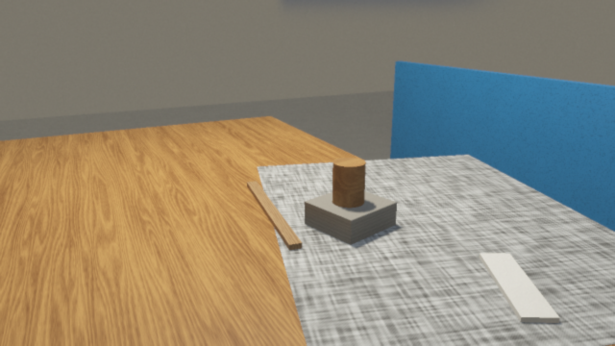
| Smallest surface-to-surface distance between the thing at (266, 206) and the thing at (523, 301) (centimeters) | 16.8 cm |
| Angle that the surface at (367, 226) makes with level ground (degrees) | 90 degrees |
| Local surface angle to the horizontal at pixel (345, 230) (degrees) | 90 degrees |
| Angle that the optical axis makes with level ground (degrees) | 18 degrees |
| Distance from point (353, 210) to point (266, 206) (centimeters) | 11.6 cm |
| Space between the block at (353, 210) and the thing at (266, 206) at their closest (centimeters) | 2.1 cm |
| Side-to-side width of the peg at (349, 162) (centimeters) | 3.5 cm |
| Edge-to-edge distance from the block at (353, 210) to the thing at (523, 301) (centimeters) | 9.9 cm |
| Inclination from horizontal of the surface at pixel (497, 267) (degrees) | 0 degrees |
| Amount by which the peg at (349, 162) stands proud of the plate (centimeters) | 4.5 cm |
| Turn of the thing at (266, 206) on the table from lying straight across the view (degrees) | 71 degrees |
